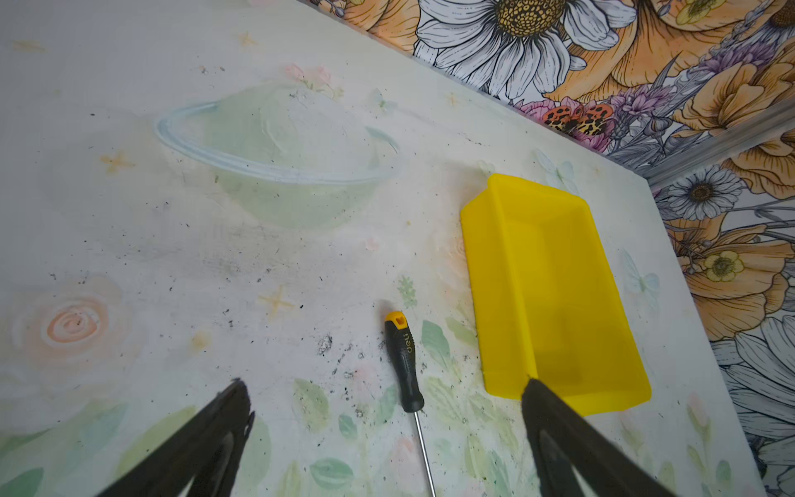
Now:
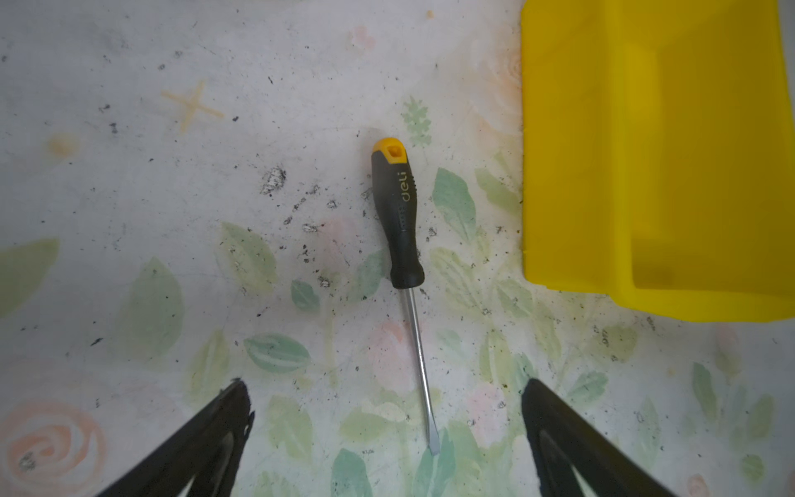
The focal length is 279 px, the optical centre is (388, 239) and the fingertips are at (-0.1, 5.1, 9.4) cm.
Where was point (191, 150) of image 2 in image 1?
[276, 331]
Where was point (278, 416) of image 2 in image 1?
out of view
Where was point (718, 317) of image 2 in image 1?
[600, 409]
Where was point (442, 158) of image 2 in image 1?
[424, 313]
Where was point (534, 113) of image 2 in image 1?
[476, 279]
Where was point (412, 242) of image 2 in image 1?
[415, 379]
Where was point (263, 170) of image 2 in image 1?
[318, 338]
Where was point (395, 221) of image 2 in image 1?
[403, 366]
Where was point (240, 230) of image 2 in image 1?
[306, 383]
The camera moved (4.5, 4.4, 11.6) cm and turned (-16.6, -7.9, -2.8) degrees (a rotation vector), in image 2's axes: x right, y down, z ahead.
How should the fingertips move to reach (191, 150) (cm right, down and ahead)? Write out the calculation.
Match in image 1: (276, 331)
Lens distortion: small
Corrected for the turn = (276, 331) rotated by (16.6, 7.9, 2.8) degrees = (321, 241)
Shift in x = 321 − 191 = 130 px
Pixels from centre = 321 − 388 = -67 px
Depth = (focal length × move right − pixels from centre × move ahead) ÷ shift = (279 × 4.5 − (-67) × 11.6) ÷ 130 = (1255.5 − (-777.2)) ÷ 130 = 2032.7 ÷ 130 = 15.6 cm
Right of the camera ≈ -11.0 cm
Down from the camera ≈ -4.7 cm
From the fingertips = (right, down, depth) − fingertips = (-11.0, -4.7, 15.6) − (-0.1, 5.1, 9.4) = (-10.9, -9.8, 6.2) cm
Between the fingers? no
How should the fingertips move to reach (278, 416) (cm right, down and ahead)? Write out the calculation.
Match in image 1: out of view, so can't triangulate
Estimated depth ≈ 15.6 cm
Right of the camera ≈ -6.1 cm
Down from the camera ≈ 9.3 cm
From the fingertips = (right, down, depth) − fingertips = (-6.1, 9.3, 15.6) − (-0.1, 5.1, 9.4) = (-6.0, 4.2, 6.2) cm
Between the fingers? no
